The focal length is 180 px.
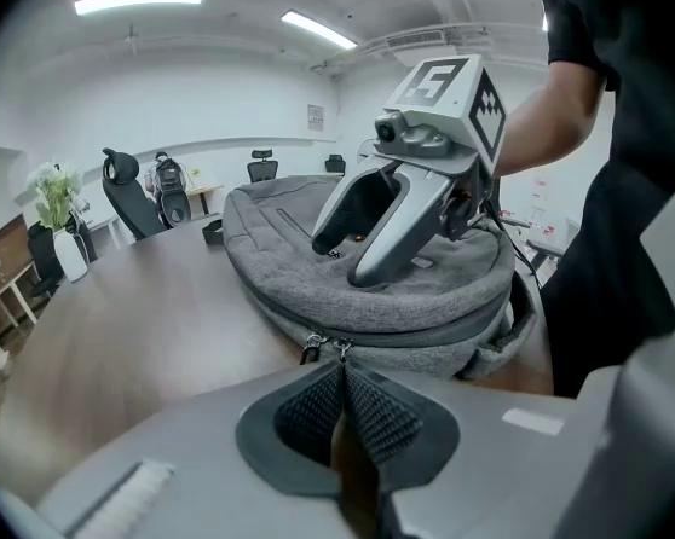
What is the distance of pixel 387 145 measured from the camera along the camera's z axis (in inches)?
5.54

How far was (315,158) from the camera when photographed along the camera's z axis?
3703mm

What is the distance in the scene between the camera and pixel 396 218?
0.121m

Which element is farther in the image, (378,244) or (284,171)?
(284,171)

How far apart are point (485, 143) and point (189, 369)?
0.274 meters

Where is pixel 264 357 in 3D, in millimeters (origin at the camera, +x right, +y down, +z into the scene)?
(-56, 67, 125)

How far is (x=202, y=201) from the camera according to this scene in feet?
7.561

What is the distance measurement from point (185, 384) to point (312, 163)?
4380mm

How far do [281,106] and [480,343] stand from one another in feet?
13.721

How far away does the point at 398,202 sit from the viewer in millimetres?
124

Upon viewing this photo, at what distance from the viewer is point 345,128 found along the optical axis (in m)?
3.586

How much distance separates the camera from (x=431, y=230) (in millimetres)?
124

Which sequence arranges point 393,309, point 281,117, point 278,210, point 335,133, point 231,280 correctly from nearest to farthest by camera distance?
1. point 393,309
2. point 231,280
3. point 278,210
4. point 281,117
5. point 335,133

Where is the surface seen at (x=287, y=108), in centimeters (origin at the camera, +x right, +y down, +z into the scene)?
(-95.9, -308.4, 276.0)

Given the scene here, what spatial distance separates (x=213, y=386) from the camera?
0.101 metres

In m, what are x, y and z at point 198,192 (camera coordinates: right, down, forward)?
(-1.988, -1.113, 2.155)

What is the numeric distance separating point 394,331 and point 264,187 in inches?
13.43

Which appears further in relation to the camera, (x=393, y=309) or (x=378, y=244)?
(x=378, y=244)

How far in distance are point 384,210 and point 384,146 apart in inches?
2.48

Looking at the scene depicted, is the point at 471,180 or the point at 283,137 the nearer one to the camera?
the point at 471,180

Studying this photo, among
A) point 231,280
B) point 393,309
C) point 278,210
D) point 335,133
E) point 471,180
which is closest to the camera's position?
point 393,309

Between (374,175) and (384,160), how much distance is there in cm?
1.8

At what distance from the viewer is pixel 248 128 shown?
2497 millimetres
